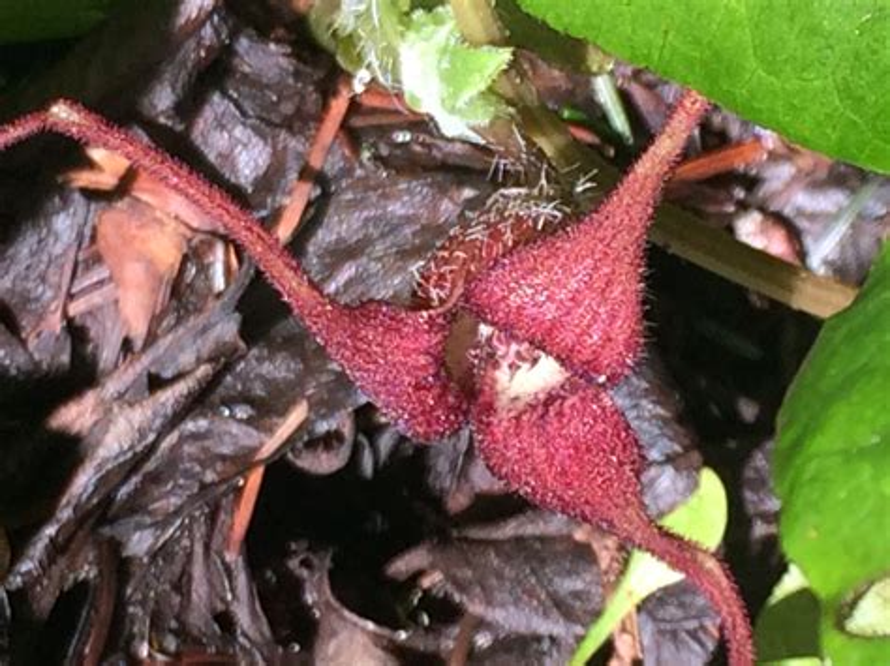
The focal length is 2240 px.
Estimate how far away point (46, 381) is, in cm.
19.6
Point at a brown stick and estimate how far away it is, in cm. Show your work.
Location: (314, 160)
Opposite edges: (280, 239), (348, 77)
Apparent size = √((348 - 280)² + (239 - 77)²) = 176 px
Physical size ≈ 1.6 cm
Distance from the camera = focal length · physical size / apparent size = 2240 · 1.6 / 176 = 20.4 cm
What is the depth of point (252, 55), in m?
0.203
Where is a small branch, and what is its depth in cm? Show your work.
Location: (748, 265)
Opposite edges: (654, 224), (845, 306)
Apparent size = √((845 - 654)² + (306 - 224)²) = 208 px
Physical size ≈ 1.8 cm
Distance from the camera = focal length · physical size / apparent size = 2240 · 1.8 / 208 = 19.4 cm
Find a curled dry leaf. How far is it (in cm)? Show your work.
Location: (139, 261)
Opposite edges: (136, 199), (143, 342)
Apparent size = √((143 - 136)² + (342 - 199)²) = 143 px
Physical size ≈ 1.3 cm
Distance from the camera = focal length · physical size / apparent size = 2240 · 1.3 / 143 = 20.4 cm
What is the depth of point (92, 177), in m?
0.199
